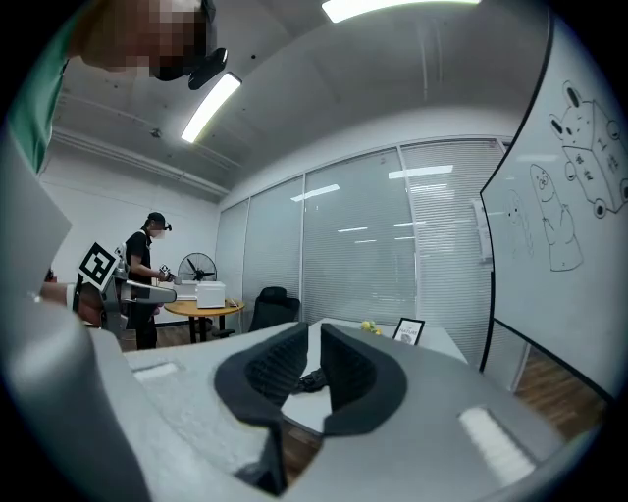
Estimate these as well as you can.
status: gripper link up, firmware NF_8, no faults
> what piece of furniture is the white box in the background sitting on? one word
Table
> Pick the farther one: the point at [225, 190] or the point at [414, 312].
the point at [225, 190]
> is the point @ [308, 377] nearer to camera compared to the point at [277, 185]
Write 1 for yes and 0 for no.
1
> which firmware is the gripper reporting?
It's on NF_8.
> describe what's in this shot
A fisheye view past a black gripper into an office with glass partitions and blinds, a whiteboard with cartoon drawings on the right, and two people on the left.
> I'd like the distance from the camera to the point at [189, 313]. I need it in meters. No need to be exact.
approx. 1.1 meters
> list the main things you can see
A black gripper, a whiteboard with drawings, a fan, a round wooden table with a white box, an office chair, a framed picture and two people in caps.
